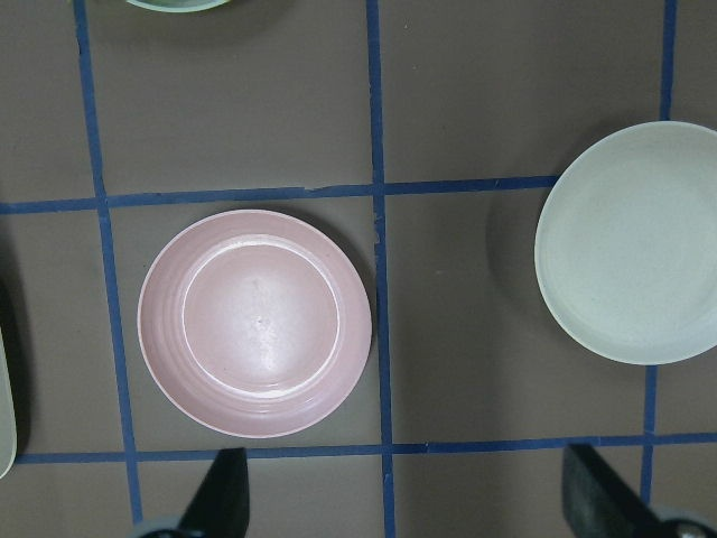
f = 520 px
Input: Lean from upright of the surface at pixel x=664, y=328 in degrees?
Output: 75
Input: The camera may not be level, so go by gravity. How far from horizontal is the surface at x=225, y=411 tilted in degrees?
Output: 29
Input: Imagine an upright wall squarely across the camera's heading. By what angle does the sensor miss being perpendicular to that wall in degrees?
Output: 9
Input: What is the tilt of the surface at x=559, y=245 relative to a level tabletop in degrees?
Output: 11
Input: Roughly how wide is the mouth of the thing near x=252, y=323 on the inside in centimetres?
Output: 19
